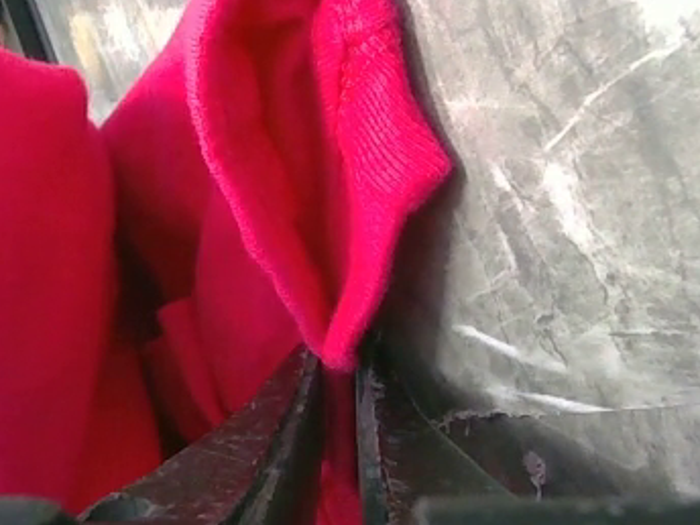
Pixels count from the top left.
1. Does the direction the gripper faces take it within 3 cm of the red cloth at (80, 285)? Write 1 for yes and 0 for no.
0
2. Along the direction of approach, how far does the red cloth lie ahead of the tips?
1.3 cm or so.
